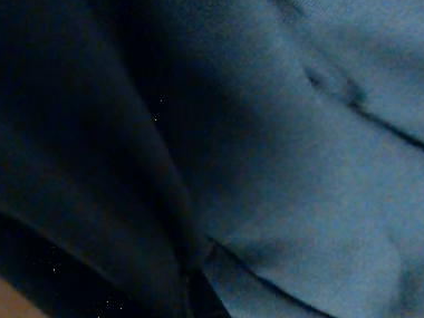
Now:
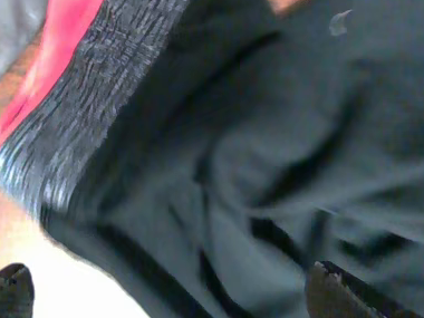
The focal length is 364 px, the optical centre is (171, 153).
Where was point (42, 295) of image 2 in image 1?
out of view
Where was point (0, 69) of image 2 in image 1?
out of view
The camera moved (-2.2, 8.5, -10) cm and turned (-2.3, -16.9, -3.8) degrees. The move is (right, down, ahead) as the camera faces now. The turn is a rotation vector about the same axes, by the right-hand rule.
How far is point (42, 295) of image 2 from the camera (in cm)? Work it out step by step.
Match in image 1: out of view, so can't triangulate
Estimated depth ≈ 20.7 cm
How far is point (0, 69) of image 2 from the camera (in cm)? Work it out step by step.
Match in image 1: out of view, so can't triangulate
Estimated depth ≈ 17.8 cm
